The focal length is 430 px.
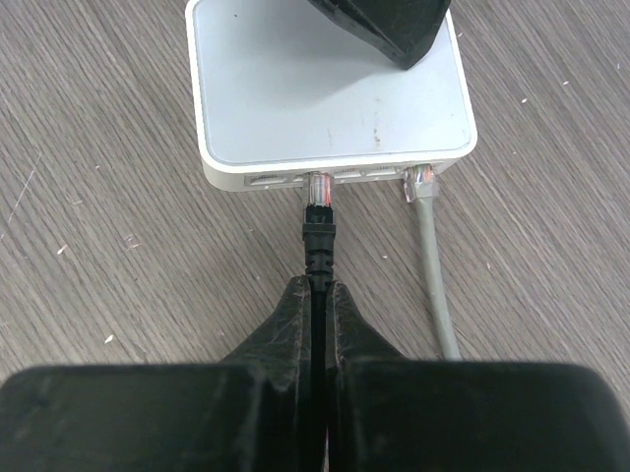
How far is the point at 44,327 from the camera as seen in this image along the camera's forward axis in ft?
0.463

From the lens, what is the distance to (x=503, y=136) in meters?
0.189

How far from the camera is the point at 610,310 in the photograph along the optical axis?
0.181 metres

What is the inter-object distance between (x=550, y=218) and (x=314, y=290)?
4.76 inches

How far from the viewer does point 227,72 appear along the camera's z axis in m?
0.147

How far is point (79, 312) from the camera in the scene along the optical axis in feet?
0.473

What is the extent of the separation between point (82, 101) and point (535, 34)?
0.205 m

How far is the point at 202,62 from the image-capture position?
0.146 metres

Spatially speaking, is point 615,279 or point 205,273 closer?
point 205,273

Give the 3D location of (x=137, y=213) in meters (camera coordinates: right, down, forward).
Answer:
(-0.063, -0.008, 0.154)

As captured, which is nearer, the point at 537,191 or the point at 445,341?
the point at 445,341

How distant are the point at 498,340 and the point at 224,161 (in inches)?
4.99

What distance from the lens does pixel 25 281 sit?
0.469 feet

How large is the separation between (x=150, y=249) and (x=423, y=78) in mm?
118

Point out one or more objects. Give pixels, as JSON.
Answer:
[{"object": "grey cable", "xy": [429, 256]}]

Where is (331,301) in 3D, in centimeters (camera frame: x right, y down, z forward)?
(0.5, 1.8, 11.9)

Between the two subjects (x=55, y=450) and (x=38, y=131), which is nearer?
(x=55, y=450)

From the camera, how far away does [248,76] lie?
0.484 ft
